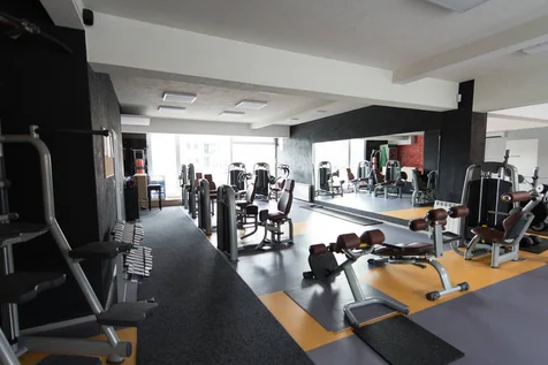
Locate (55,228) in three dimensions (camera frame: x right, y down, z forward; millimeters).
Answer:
(-1318, 280, 1743)

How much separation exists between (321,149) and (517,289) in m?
7.41

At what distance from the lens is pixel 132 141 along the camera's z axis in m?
8.24

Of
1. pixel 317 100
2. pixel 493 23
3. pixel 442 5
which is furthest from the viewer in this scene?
pixel 317 100

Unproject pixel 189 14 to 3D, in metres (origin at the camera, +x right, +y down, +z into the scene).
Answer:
(-0.70, -1.38, 2.40)

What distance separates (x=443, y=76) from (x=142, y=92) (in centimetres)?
476

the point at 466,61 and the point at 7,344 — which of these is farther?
the point at 466,61

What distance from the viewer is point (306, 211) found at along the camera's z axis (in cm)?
737

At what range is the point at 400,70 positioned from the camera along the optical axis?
3.78m

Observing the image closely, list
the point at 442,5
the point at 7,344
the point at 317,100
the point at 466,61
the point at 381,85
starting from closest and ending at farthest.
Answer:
the point at 7,344 → the point at 442,5 → the point at 466,61 → the point at 381,85 → the point at 317,100

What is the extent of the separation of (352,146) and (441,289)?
910 centimetres

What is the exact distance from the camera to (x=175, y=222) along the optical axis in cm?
597

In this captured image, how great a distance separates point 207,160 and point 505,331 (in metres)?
9.34

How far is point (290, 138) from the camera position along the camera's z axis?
9650 mm

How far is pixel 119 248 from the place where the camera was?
71.3 inches

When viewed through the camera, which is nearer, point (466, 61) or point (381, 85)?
point (466, 61)

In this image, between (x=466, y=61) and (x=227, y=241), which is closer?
(x=466, y=61)

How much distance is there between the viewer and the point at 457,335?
2053mm

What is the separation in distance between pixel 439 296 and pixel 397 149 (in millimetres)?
8491

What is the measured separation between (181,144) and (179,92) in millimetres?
4862

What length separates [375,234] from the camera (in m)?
2.38

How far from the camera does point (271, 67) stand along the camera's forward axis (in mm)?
3091

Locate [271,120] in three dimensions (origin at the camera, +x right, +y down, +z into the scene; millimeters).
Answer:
(-77, -1662, 7761)
